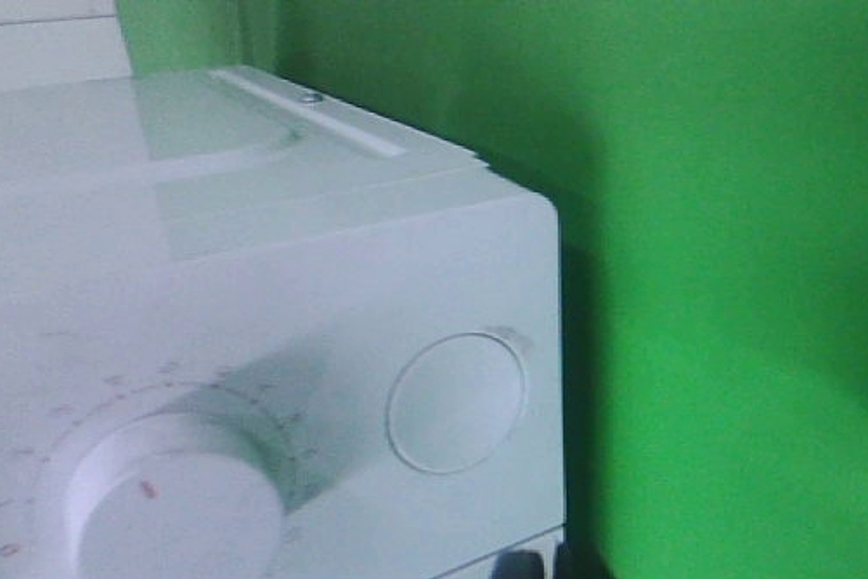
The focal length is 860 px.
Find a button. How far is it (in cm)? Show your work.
Pixel: (456, 403)
Edges: (408, 462), (502, 344)
Size in pixels = sqrt((502 - 408)^2 + (462 - 344)^2) = 151 px
Real size ≈ 3.3 cm
Distance = focal length * real size / size in pixels = 860 * 3.3 / 151 = 18.8 cm
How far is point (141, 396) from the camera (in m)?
0.16
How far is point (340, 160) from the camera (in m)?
0.22
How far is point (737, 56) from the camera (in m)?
0.16
